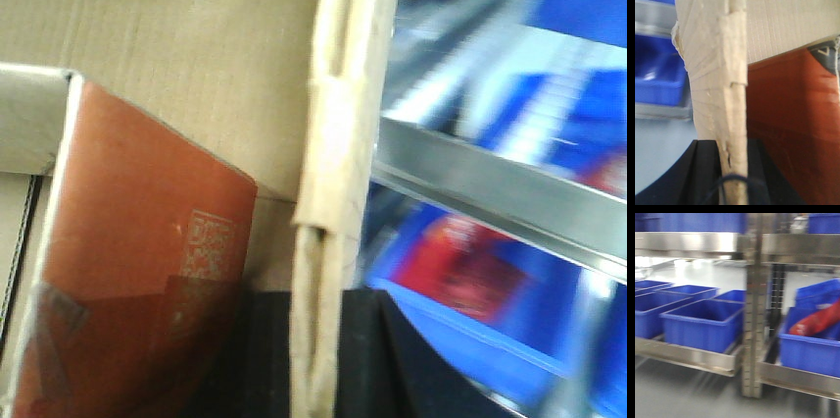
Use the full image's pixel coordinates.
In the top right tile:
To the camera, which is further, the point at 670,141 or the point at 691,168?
the point at 670,141

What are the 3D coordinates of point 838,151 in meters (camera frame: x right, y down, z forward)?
(0.057, 0.028, 0.126)

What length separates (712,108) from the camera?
0.108 metres

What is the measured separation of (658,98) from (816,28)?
776mm

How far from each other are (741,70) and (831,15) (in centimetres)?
30.2

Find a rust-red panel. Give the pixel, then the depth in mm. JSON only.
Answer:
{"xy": [792, 128], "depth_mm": 162}

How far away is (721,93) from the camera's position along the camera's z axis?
0.088 metres

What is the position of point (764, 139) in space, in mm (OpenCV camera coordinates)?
(26, 37, 216)

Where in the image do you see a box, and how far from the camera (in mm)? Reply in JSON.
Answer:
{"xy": [710, 85], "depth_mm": 108}

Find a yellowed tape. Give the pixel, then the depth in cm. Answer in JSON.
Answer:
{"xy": [734, 51], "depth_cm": 7.9}

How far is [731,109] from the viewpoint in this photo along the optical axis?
83mm

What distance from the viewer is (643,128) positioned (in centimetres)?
101.3

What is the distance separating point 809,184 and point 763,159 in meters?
0.087

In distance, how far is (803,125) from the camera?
5.85 inches

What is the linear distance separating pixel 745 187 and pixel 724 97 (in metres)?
0.034

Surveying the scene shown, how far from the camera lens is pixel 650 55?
981mm

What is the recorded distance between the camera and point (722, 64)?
0.083 m

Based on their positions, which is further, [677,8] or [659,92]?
[659,92]

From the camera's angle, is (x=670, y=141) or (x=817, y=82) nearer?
(x=817, y=82)

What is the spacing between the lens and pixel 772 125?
19.6cm
